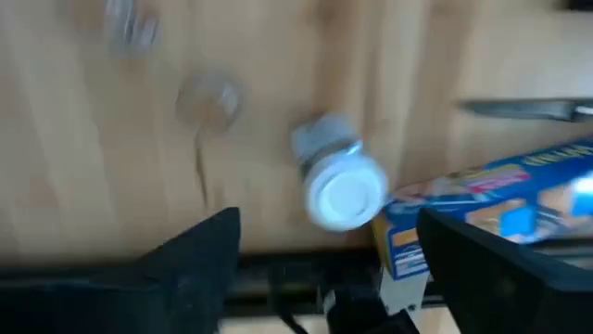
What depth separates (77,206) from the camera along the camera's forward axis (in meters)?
0.267

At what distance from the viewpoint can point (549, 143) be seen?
29.6 centimetres

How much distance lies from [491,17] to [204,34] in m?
0.233

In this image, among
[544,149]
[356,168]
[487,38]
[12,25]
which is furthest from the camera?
[544,149]

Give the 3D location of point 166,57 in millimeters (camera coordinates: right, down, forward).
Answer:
(-105, -86, 230)

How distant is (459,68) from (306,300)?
266mm

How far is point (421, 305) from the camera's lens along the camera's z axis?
1.069 ft

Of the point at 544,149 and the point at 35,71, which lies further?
the point at 544,149

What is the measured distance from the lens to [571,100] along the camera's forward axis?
0.924 ft

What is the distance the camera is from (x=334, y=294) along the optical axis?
0.262 m

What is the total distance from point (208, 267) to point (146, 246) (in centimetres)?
25.0

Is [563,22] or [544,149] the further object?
[544,149]

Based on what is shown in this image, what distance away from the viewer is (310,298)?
1.024ft

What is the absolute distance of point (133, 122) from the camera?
245 millimetres

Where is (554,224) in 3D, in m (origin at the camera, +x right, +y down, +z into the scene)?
(0.223, 0.049, 0.262)

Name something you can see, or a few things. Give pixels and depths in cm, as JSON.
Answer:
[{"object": "white-lidded jar", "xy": [345, 189], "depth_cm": 16.9}]

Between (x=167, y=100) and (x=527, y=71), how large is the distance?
0.314 meters

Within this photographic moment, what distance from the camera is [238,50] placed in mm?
234
